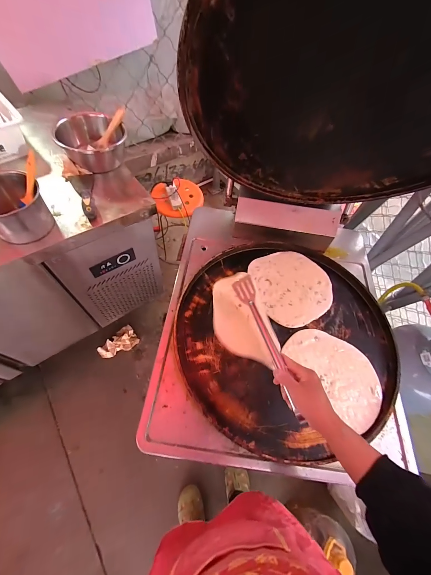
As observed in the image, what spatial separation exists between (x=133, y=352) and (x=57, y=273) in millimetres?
660

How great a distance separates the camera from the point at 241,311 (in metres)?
0.530

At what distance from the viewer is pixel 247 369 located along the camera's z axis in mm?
599

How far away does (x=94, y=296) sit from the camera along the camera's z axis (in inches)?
37.56

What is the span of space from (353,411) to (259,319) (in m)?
0.331

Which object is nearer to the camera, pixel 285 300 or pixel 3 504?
pixel 285 300

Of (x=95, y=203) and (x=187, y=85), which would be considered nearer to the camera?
(x=187, y=85)

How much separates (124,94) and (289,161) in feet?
3.405

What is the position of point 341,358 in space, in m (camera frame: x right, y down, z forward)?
(0.327, 0.184, 0.631)

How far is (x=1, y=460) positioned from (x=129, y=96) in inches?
68.79

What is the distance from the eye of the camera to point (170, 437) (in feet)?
1.816

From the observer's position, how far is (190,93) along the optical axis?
43.9cm

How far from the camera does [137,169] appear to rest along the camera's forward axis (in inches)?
58.40

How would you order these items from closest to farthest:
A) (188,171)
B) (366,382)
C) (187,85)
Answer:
(187,85) < (366,382) < (188,171)

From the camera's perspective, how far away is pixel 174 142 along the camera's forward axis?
4.987ft

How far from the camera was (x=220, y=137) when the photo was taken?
54.3 centimetres

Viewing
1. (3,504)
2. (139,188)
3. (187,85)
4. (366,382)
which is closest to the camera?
(187,85)

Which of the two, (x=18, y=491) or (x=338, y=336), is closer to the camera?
(x=338, y=336)

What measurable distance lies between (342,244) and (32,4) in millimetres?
1450

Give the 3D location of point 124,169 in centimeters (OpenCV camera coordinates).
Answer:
(-31.2, -40.1, 82.9)

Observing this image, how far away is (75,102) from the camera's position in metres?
1.061

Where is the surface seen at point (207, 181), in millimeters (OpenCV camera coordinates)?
(-65, -812, 1871)

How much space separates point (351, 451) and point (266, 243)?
1.935 ft
